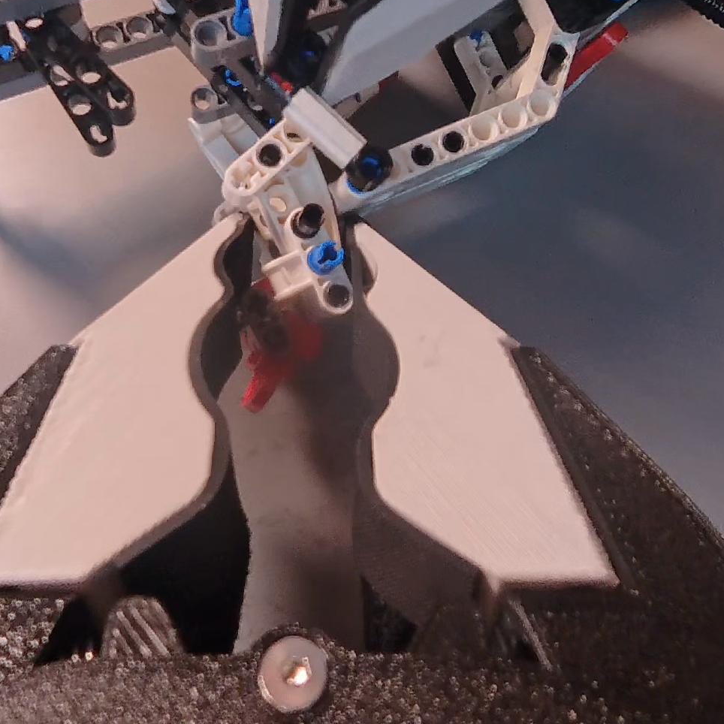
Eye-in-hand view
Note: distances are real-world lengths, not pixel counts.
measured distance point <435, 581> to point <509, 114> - 11 centimeters.
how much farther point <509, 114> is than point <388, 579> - 6 centimeters.
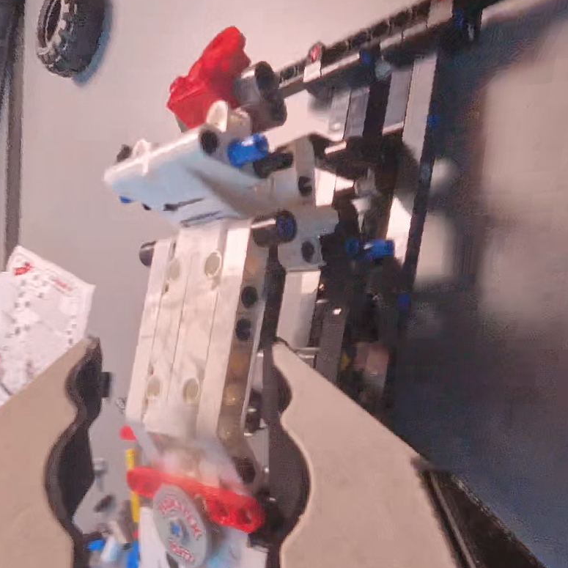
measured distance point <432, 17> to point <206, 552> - 16 centimeters.
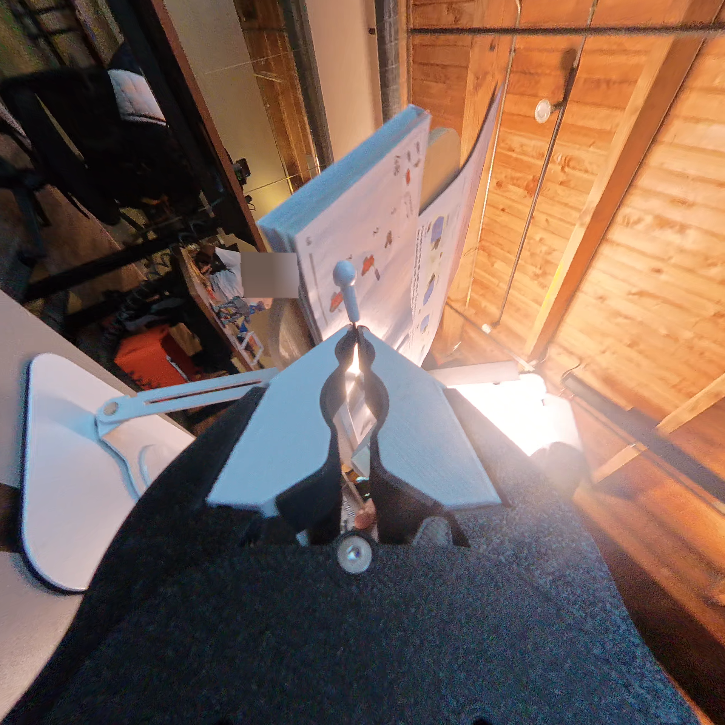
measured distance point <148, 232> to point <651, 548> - 590 centimeters.
